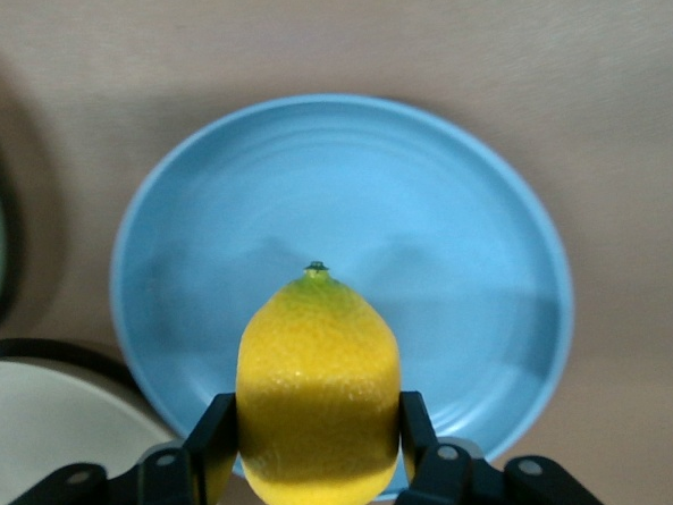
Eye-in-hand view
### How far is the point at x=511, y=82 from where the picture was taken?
~0.169 m

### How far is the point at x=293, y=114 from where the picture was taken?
~0.163 m

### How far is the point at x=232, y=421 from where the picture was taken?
~0.148 m

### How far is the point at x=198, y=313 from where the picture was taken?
~0.208 m

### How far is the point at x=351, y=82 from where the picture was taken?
~0.177 m

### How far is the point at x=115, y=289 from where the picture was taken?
~0.196 m

